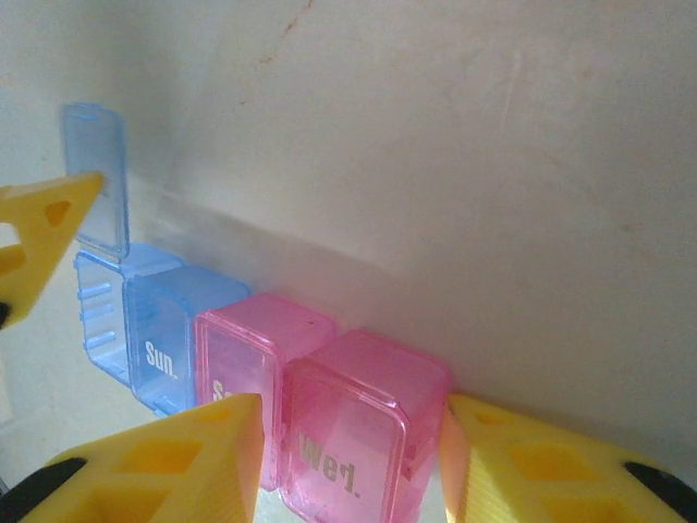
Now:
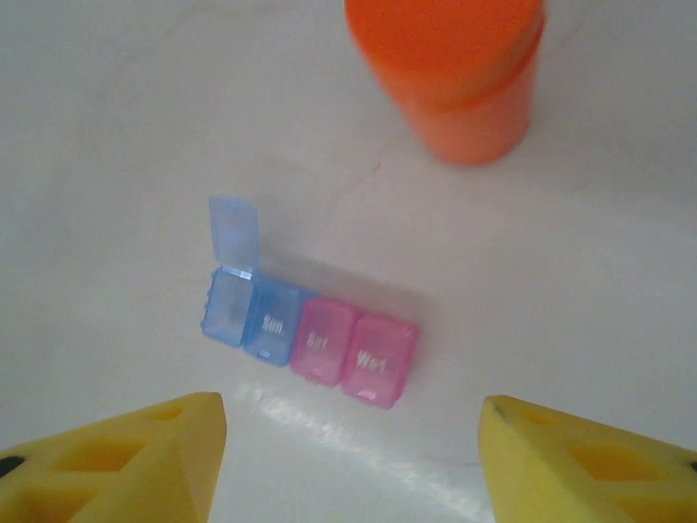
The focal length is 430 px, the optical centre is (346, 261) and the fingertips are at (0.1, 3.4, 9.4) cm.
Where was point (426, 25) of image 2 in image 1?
out of view
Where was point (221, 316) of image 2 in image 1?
[100, 332]
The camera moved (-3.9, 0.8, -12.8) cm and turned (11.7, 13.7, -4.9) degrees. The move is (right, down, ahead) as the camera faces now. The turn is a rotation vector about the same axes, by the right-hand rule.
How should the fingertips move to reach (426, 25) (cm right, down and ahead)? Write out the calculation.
Match in image 1: out of view, so can't triangulate
Estimated depth ≈ 10.5 cm
Right of the camera = (x - centre x) · depth / focal length = (426 - 346) · 10.5 / 430 = 2.0 cm
Down from the camera = (y - centre y) · depth / focal length = (25 - 261) · 10.5 / 430 = -5.8 cm
Offset = (right, down, depth) - fingertips = (2.0, -5.8, 10.5) - (0.1, 3.4, 9.4) = (1.9, -9.2, 1.1) cm
Between the fingers? no
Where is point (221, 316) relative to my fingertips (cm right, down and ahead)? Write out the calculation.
Match in image 1: (100, 332)
Lens distortion: small
Corrected for the turn = (100, 332) rotated by (-11.7, -13.7, 4.9) degrees = (-95, 419)
Shift in x = -95 - 221 = -316 px
Pixels from centre = -95 - 346 = -441 px
Depth = (focal length · move right - pixels from centre · move ahead) / shift = (430 · (-3.9) - (-441) · (-12.8)) / (-316) = (-1677 - 5644.8) / (-316) = -7321.8 / (-316) = 23.2 cm
Right of the camera = (x - centre x) · depth / focal length = (221 - 346) · 23.2 / 430 = -6.7 cm
Down from the camera = (y - centre y) · depth / focal length = (316 - 261) · 23.2 / 430 = 3.0 cm
Offset = (right, down, depth) - fingertips = (-6.7, 3.0, 23.2) - (0.1, 3.4, 9.4) = (-6.8, -0.4, 13.8) cm
Between the fingers? no
